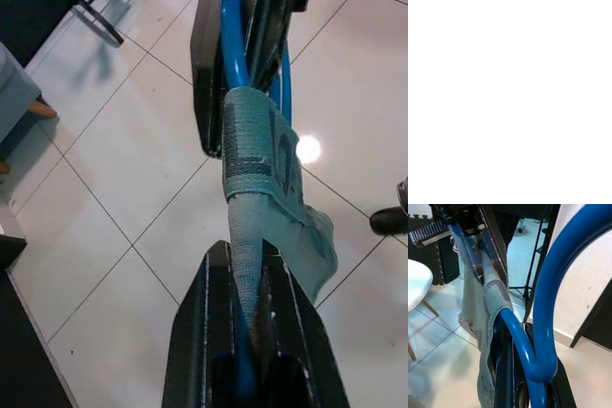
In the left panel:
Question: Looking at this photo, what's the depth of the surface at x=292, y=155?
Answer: about 13.2 cm

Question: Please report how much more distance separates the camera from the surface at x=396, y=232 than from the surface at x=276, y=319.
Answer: about 70.7 cm

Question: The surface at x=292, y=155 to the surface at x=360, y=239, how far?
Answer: about 82.7 cm

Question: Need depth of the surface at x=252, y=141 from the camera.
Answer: about 10.6 cm

